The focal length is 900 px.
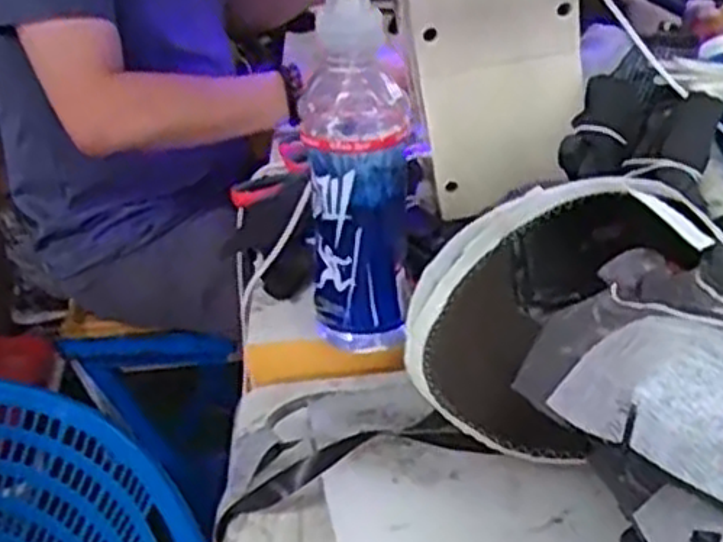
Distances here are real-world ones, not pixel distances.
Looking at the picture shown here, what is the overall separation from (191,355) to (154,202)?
0.231m

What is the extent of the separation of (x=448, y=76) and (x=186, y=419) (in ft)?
2.554

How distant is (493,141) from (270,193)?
0.687ft

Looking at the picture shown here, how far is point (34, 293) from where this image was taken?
160.7 cm

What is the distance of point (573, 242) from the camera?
60.9 cm

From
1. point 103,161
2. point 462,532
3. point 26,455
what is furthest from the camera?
point 26,455

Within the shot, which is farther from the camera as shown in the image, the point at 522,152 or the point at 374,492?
the point at 522,152

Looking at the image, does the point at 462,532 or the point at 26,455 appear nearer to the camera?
the point at 462,532

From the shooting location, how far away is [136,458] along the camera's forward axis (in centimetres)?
132.0

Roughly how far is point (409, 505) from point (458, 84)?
14.66 inches

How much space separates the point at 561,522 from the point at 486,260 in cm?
18.9

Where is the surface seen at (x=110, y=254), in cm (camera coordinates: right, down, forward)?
(-29.9, -2.0, 110.1)

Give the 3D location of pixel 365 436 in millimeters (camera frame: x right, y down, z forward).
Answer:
(3, 93, 507)

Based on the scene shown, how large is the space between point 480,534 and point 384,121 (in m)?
0.255

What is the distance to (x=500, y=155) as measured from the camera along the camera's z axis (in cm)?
74.9

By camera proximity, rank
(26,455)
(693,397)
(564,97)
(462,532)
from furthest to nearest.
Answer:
(26,455), (564,97), (462,532), (693,397)

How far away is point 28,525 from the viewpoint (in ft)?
4.359

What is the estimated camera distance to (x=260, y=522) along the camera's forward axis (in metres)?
0.514

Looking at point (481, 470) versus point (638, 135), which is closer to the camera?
point (481, 470)

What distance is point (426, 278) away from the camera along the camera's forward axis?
1.877 feet

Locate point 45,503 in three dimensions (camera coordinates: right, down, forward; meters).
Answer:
(-0.458, 0.338, 1.336)

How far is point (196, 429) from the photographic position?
1.336 meters

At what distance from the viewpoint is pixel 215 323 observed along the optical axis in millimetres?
1123
